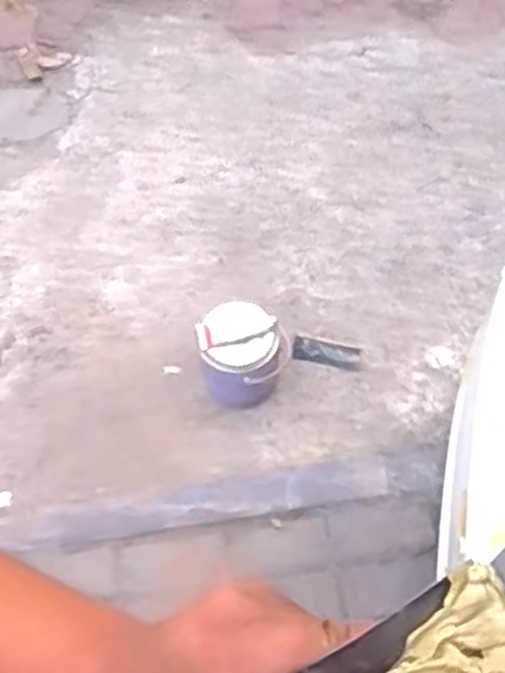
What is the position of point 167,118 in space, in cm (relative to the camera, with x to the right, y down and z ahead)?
(-21.1, -54.0, 205.7)

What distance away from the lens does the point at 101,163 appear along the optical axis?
199.1 cm

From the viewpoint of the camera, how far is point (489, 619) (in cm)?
27.3

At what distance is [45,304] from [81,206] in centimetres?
27.1

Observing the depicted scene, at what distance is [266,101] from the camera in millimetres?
2081

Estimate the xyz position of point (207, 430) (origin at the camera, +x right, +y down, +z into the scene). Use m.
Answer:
(-0.088, 0.185, 1.617)

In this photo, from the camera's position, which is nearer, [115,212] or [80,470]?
[80,470]

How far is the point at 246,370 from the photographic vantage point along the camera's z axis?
156.7 centimetres

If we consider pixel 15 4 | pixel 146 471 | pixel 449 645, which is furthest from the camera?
pixel 15 4

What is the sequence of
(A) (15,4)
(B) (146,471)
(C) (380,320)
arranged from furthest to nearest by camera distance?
(A) (15,4) → (C) (380,320) → (B) (146,471)

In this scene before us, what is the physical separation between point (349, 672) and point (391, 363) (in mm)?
1449

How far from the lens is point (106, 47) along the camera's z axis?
2.18 m

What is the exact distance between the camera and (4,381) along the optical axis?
5.587 ft

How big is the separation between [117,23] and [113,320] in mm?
911

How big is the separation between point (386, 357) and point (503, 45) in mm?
957

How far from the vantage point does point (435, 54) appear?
2.13 metres

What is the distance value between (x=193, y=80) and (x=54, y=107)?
35.6cm

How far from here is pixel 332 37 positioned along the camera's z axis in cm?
217.7

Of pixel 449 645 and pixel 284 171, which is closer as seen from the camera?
pixel 449 645

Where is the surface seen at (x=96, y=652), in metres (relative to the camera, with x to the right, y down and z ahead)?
(-0.061, 0.124, 0.321)

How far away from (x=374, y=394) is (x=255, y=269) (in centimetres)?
39.7

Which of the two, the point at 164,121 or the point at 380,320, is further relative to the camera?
the point at 164,121

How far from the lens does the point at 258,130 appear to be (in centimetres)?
201.8
